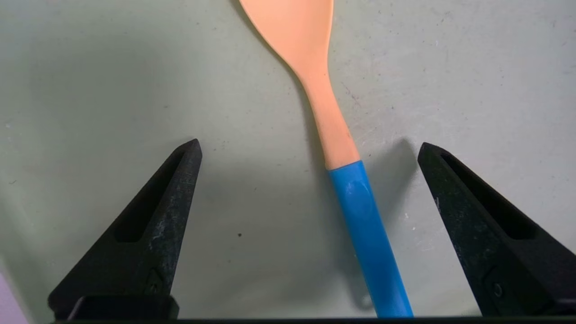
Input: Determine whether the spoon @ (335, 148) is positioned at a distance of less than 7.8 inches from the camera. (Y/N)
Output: Y
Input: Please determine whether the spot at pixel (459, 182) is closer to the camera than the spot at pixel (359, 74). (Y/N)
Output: Y
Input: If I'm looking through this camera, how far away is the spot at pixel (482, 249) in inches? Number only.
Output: 3.2
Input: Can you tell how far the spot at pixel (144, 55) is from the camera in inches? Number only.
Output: 4.7
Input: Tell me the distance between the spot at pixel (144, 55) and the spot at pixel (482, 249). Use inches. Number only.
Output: 5.4
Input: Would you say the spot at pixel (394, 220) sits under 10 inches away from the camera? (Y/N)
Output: Y
